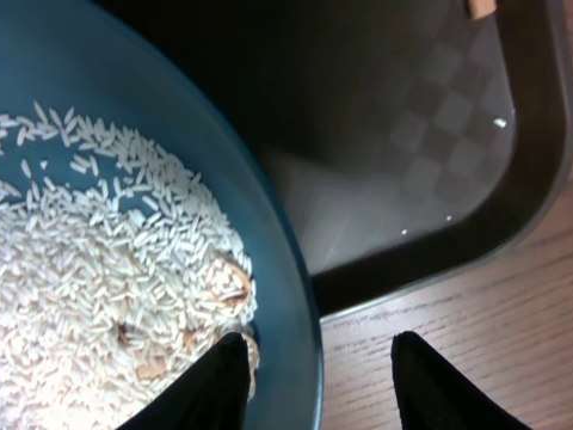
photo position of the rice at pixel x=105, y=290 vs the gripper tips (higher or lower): higher
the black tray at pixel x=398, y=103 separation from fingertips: 4 in
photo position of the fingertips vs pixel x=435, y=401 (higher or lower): higher
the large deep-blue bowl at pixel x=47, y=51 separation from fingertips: 4 in
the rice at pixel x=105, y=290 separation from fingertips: 3 in
